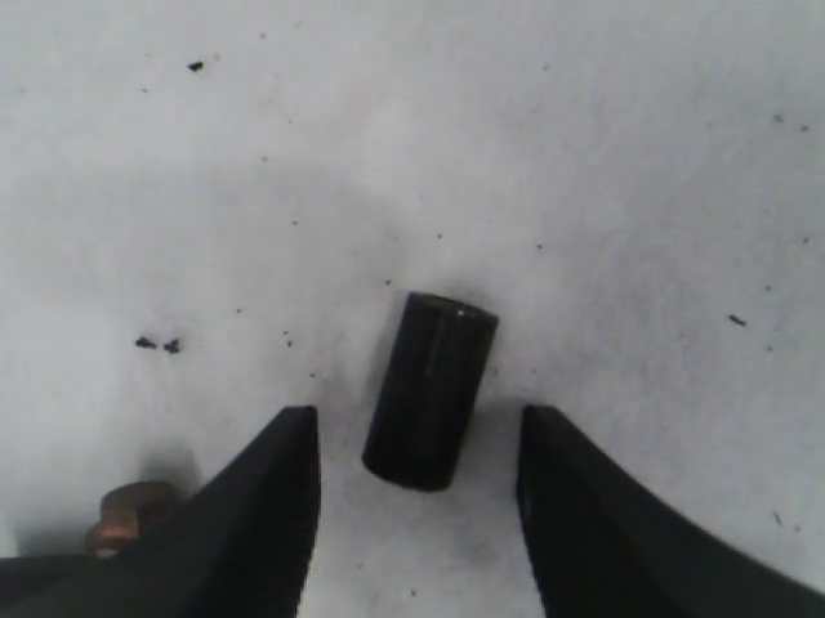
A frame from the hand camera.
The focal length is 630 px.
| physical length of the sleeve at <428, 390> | 3.4 centimeters. |
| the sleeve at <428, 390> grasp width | 1.7 centimeters. |
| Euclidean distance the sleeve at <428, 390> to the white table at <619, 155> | 5.6 centimeters. |
